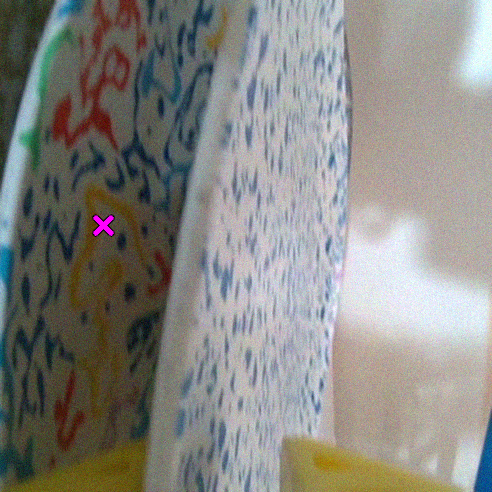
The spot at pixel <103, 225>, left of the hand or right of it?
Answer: Left, I think.
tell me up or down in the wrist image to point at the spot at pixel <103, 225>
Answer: The answer is up.
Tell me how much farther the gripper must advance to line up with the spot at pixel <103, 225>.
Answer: 2.2 centimeters.
